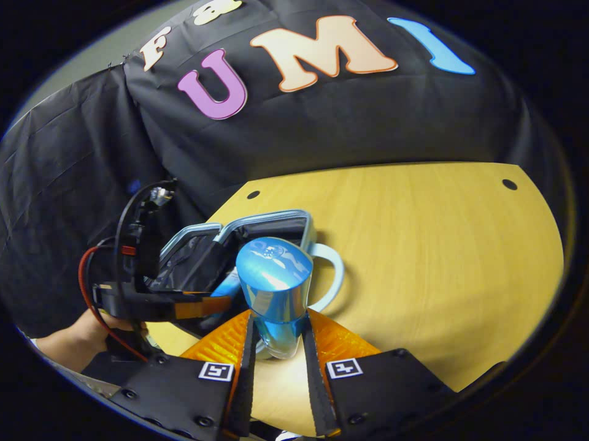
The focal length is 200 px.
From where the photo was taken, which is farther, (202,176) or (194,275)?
(202,176)

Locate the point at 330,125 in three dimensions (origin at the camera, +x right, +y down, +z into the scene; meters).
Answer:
(0.117, -0.332, 0.535)

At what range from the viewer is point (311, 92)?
0.467 metres

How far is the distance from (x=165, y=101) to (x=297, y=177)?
709 millimetres

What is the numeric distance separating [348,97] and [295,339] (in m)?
0.629

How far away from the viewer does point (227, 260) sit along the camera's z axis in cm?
42.9

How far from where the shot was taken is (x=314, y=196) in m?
0.581

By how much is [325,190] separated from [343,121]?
25.7 centimetres

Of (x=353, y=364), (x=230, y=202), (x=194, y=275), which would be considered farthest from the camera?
(x=230, y=202)

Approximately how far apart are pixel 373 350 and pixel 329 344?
0.083ft

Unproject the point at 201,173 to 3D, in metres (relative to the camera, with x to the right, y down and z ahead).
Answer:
(-0.436, -0.258, 0.831)

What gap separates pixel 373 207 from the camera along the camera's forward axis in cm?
45.2

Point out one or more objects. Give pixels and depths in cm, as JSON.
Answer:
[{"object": "round wooden table", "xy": [425, 245], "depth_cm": 31.5}, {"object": "shiny blue cap", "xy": [274, 278], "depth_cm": 7.9}, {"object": "suitcase", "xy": [278, 219], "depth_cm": 43.3}]

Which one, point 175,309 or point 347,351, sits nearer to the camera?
point 347,351

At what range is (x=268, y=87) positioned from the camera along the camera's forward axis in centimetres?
48.2

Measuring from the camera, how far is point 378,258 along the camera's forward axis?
1.109 feet

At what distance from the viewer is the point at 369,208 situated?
45.7 cm

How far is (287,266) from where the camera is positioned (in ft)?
0.271
